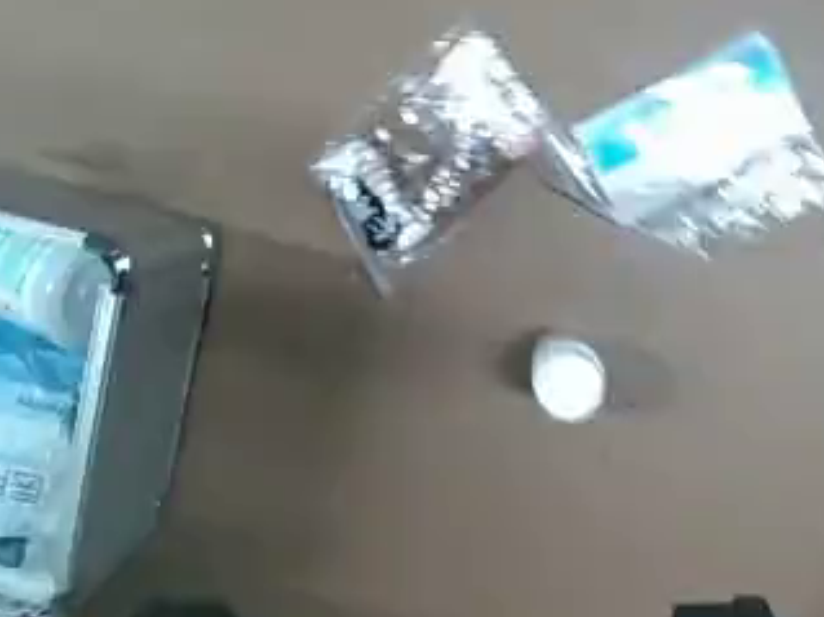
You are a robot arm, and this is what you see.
the foil packet near [455, 120] overall length: 10.9 cm.
width of the foil packet near [455, 120]: 6.7 cm.
sensor-to-foil packet near [455, 120] distance: 47.3 cm.
